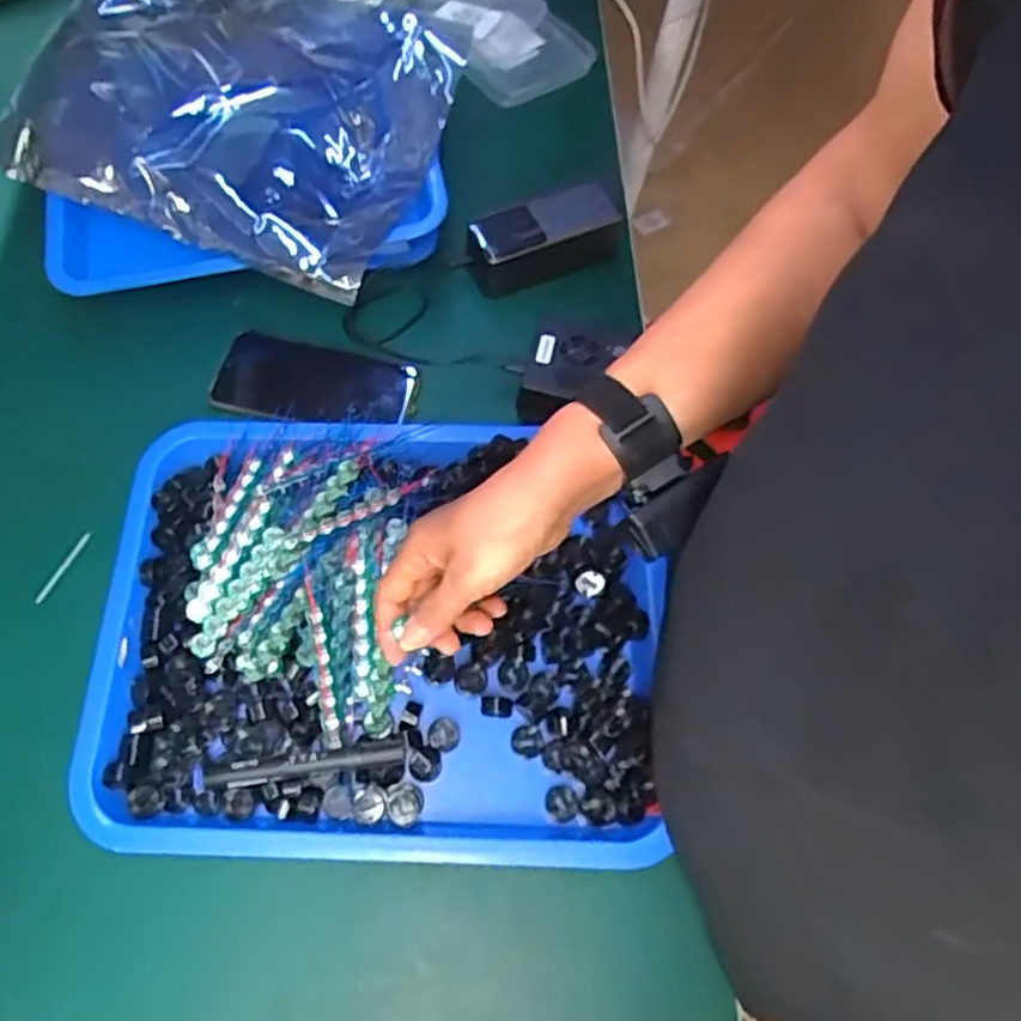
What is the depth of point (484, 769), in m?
0.514
